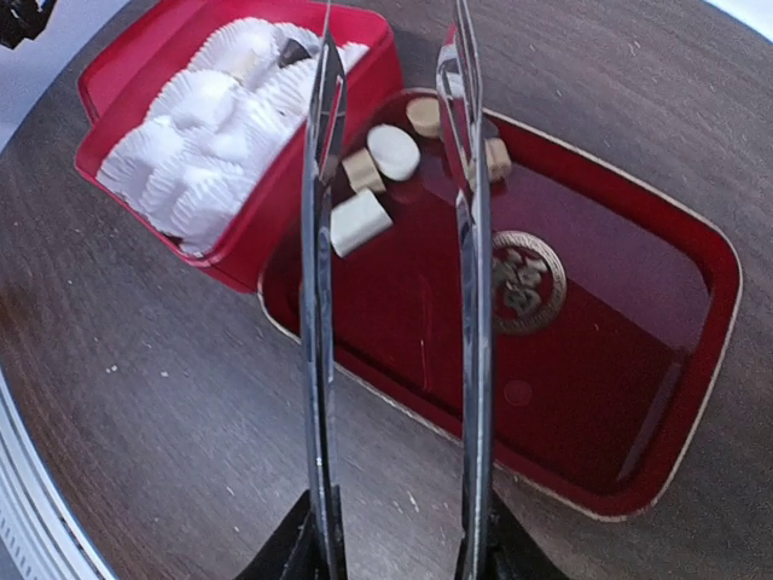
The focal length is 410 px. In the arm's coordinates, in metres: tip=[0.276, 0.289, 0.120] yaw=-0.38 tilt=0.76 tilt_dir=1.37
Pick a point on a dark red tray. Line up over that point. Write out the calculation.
Dark red tray: at (605, 389)
Going straight down, the gripper lands at: (435, 464)
Gap right in the image ≈ 0.090 m
Gap up in the image ≈ 0.032 m
Image right, in the arm's axes = (cos(yaw), sin(yaw)) = (cos(-0.38), sin(-0.38)) = (0.929, -0.371)
Image up, in the arm's axes = (-sin(yaw), cos(yaw)) = (0.371, 0.929)
Move = gap right × image right + gap up × image up = 0.090 × (0.929, -0.371) + 0.032 × (0.371, 0.929) = (0.095, -0.004) m
Goal = tip + move = (0.276, 0.289) + (0.095, -0.004) = (0.371, 0.285) m
Length of the move = √(0.095² + (-0.004)²) = 0.095 m
Lined up to begin with (within 0.02 m)? 0.095 ≥ 0.02, so no
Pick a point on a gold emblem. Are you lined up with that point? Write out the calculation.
Gold emblem: at (529, 277)
Going straight down, the gripper lands at: (435, 464)
Gap right in the image ≈ 0.054 m
Gap up in the image ≈ 0.094 m
Image right, in the arm's axes = (cos(yaw), sin(yaw)) = (cos(-0.38), sin(-0.38)) = (0.929, -0.371)
Image up, in the arm's axes = (-sin(yaw), cos(yaw)) = (0.371, 0.929)
Move = gap right × image right + gap up × image up = 0.054 × (0.929, -0.371) + 0.094 × (0.371, 0.929) = (0.085, 0.067) m
Goal = tip + move = (0.276, 0.289) + (0.085, 0.067) = (0.361, 0.356) m
Length of the move = √(0.085² + 0.067²) = 0.108 m
Lined up (within 0.02 m)? 0.108 ≥ 0.02, so no
